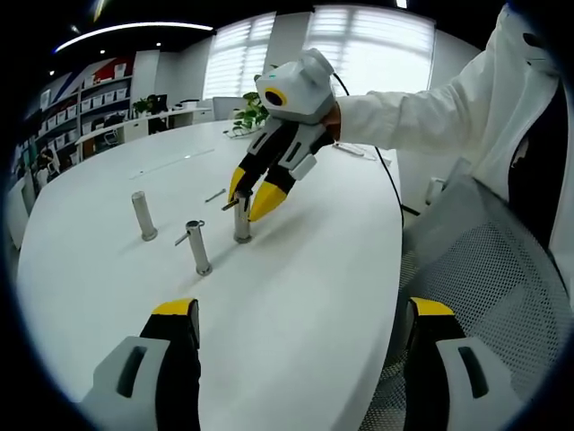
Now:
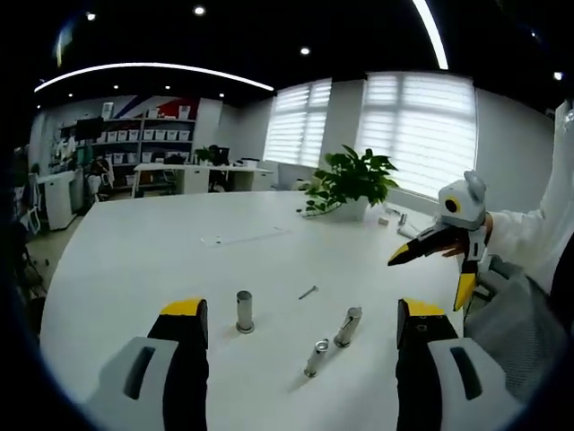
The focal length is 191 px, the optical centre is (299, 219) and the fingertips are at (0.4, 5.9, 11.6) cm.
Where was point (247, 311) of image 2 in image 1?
[144, 213]
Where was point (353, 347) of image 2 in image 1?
[256, 244]
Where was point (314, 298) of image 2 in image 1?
[221, 199]
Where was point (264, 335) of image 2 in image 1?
[165, 239]
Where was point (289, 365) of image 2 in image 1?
[185, 264]
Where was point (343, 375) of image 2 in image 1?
[241, 273]
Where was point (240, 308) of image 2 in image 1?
[138, 213]
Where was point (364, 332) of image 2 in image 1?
[269, 228]
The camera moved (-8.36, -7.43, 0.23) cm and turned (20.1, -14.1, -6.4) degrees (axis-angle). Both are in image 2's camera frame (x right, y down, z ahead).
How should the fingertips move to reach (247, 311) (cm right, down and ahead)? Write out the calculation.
In image 1: (144, 213)
Lens distortion: too large to triangulate
Estimated depth ≈ 21.8 cm
Right of the camera ≈ -6.7 cm
Down from the camera ≈ 11.6 cm
Offset = (right, down, depth) − fingertips = (-6.7, 11.6, 21.8) − (0.4, 5.9, 11.6) = (-7.1, 5.7, 10.2) cm
If I closed now, would that point be between the fingertips? no
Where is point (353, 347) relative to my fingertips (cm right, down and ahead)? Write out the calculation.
In image 1: (256, 244)
Lens distortion: too large to triangulate
Estimated depth ≈ 22.3 cm
Right of the camera ≈ 7.8 cm
Down from the camera ≈ 18.5 cm
Offset = (right, down, depth) − fingertips = (7.8, 18.5, 22.3) − (0.4, 5.9, 11.6) = (7.4, 12.6, 10.7) cm
If I closed now, would that point be between the fingertips? no
